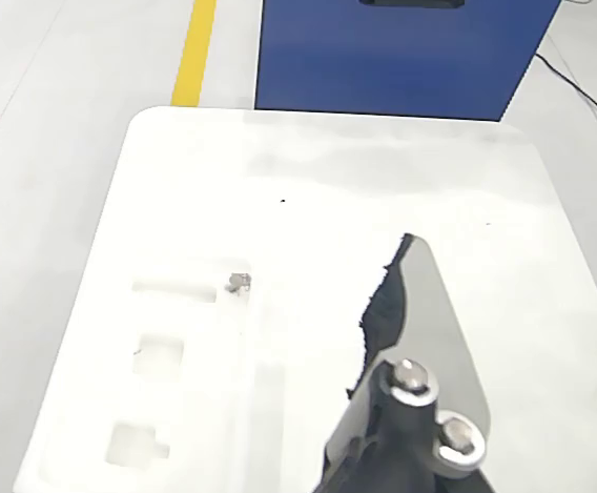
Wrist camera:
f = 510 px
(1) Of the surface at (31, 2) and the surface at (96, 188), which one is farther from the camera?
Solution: surface at (31, 2)
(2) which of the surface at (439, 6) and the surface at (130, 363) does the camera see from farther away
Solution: surface at (439, 6)
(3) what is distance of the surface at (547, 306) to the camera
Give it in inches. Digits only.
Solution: 25.9
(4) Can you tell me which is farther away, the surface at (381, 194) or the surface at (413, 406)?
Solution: surface at (381, 194)
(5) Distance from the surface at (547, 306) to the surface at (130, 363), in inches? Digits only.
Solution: 18.4
